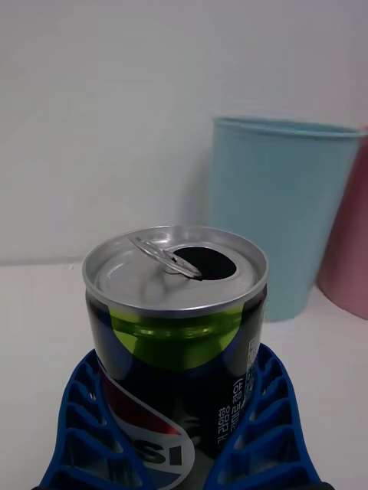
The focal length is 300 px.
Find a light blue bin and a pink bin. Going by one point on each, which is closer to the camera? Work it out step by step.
Light blue bin: at (289, 191), depth ~ 29.2 cm
Pink bin: at (344, 269), depth ~ 39.3 cm
Comparison: 29.2 < 39.3
Answer: light blue bin
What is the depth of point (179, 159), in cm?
43.2
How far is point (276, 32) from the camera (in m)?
0.380
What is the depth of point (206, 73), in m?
0.388
